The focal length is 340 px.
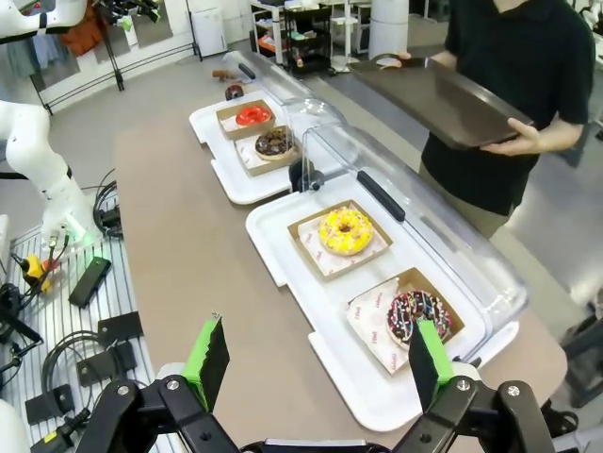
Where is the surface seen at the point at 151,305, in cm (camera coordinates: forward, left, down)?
(56.0, 26.8, 12.5)

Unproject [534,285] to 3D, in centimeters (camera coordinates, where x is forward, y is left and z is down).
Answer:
(149.8, -122.6, 26.6)

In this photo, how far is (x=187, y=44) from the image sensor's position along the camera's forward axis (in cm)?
348.8

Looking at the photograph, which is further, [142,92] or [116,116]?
[142,92]

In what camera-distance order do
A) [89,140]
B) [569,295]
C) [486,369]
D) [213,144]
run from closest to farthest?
[486,369]
[213,144]
[569,295]
[89,140]

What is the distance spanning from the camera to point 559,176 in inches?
79.74

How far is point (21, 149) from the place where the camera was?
59.1 centimetres

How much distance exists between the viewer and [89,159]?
7.596ft

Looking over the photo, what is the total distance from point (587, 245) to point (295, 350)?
83.43 inches

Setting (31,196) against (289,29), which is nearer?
(31,196)

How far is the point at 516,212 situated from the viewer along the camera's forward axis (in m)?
1.817

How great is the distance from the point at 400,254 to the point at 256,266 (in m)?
0.257

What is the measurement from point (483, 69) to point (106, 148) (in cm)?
265.4

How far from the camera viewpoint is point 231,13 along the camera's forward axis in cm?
346.3

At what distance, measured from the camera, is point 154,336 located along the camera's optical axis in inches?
20.49

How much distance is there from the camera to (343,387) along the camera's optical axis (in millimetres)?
434

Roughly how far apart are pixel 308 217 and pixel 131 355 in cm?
47.3

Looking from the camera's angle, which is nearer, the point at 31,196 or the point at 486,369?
the point at 486,369

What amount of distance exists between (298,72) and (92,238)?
2.715m

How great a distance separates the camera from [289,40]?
2.791m

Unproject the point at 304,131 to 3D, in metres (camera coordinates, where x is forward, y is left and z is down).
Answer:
(0.582, -0.005, -0.181)

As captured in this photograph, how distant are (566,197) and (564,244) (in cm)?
48.0

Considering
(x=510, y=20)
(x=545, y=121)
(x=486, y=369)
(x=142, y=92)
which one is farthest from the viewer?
(x=142, y=92)
